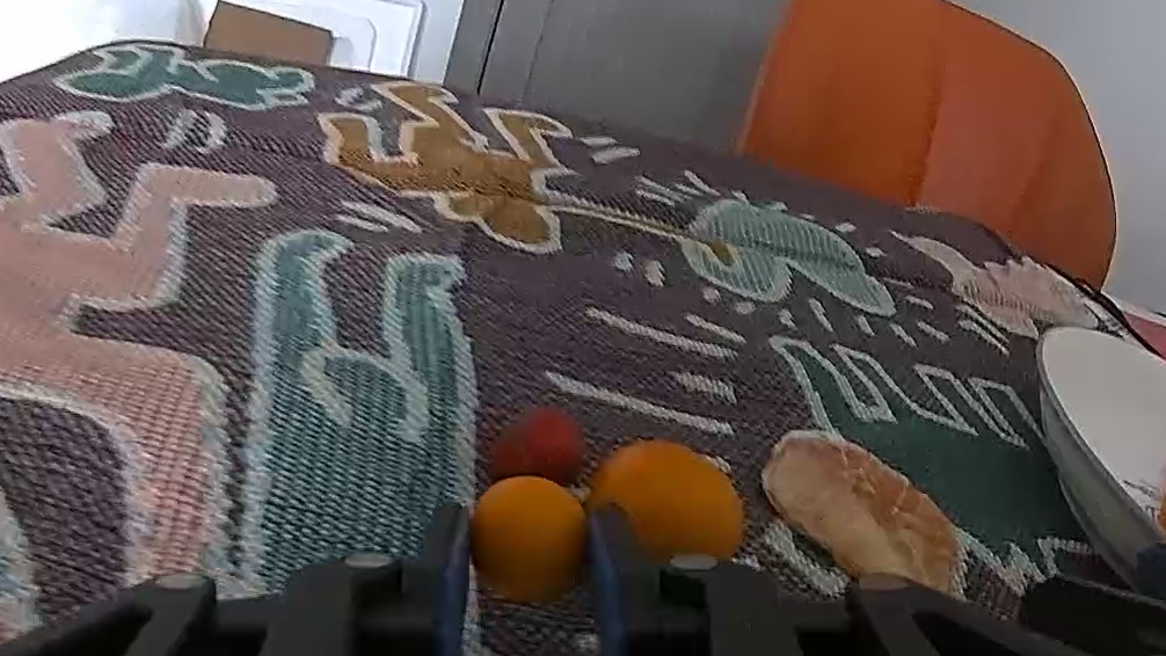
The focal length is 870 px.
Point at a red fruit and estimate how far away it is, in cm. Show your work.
Location: (539, 442)
Edges: (493, 441), (586, 448)
Apparent size = √((586 − 493)² + (448 − 441)²) = 93 px
Actual size ≈ 2.3 cm
Distance = focal length × actual size / apparent size = 870 × 2.3 / 93 = 21.5 cm
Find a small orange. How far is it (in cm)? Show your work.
Location: (529, 538)
Edges: (529, 475), (529, 604)
Apparent size = 604 − 475 = 129 px
Actual size ≈ 2.1 cm
Distance = focal length × actual size / apparent size = 870 × 2.1 / 129 = 14.2 cm
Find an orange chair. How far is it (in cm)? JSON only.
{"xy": [924, 101], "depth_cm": 79.4}
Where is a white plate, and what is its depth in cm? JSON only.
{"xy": [1113, 401], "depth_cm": 33.8}
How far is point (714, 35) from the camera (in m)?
1.655
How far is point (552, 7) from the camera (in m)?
1.592
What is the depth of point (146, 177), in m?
0.310
